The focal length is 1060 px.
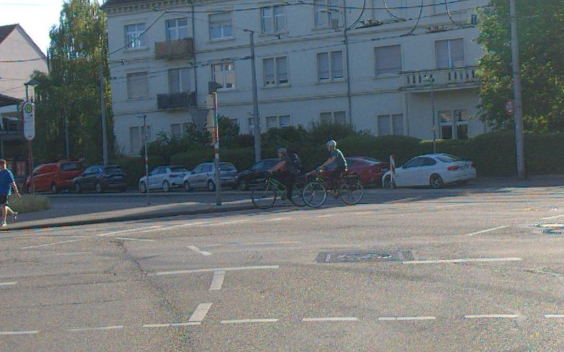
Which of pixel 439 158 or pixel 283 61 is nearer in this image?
pixel 439 158

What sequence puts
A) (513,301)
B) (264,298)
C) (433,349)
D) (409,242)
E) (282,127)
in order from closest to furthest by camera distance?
1. (433,349)
2. (513,301)
3. (264,298)
4. (409,242)
5. (282,127)

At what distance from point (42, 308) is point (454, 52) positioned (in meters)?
59.1

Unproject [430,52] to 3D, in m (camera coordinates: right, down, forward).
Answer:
(9.60, -7.66, 68.32)

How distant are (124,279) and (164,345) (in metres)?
4.47

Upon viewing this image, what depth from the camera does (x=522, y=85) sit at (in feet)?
156

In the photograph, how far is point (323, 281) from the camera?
38.7 ft

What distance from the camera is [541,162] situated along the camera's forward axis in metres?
44.2

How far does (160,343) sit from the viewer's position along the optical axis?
8.59m

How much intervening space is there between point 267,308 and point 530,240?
6.43 m

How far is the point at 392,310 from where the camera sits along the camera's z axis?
9.57 meters

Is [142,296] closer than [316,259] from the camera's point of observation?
Yes

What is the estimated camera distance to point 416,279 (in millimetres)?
11608

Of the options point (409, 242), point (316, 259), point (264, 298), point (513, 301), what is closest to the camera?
point (513, 301)

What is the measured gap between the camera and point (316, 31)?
239 feet

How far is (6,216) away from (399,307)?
23196 millimetres

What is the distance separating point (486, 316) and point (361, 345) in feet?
5.27

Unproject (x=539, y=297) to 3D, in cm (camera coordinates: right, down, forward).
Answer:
(247, 111, 1013)

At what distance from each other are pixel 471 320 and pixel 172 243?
8.51 metres

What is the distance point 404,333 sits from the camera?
8615 mm

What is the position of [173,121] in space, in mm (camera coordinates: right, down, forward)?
(-8069, -3886, 79569)

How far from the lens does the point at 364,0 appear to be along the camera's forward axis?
7070 cm

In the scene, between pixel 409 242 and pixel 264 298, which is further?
pixel 409 242
